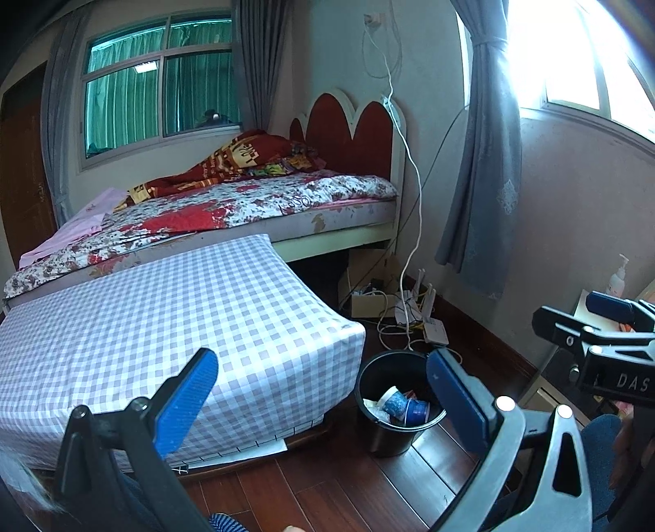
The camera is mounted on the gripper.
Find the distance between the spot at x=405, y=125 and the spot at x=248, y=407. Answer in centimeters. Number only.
121.7

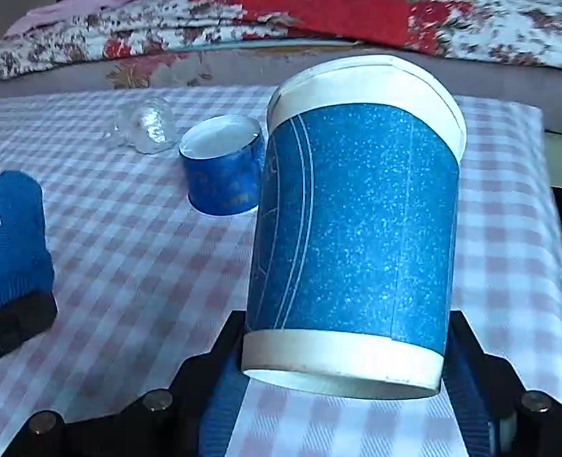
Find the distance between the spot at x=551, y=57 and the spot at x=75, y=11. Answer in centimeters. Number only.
98.6

